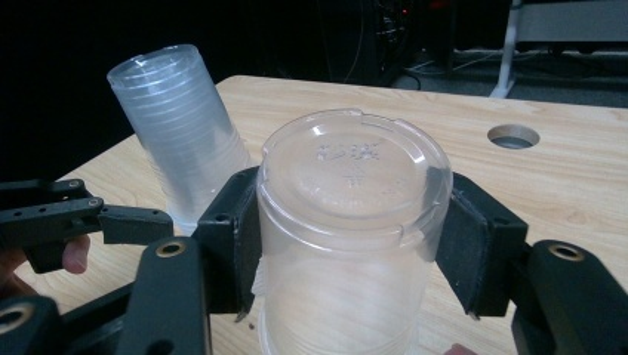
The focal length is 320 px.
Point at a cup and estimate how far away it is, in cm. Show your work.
Pixel: (162, 85)
Endpoints: (147, 152), (227, 116)
Apparent span = √((227 - 147)² + (152 - 116)²) = 88 px
Real span ≈ 4.9 cm
Depth = focal length × real span / apparent span = 320 × 4.9 / 88 = 17.8 cm
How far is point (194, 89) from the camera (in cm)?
17.4
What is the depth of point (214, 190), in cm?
19.8
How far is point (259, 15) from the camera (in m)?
1.46
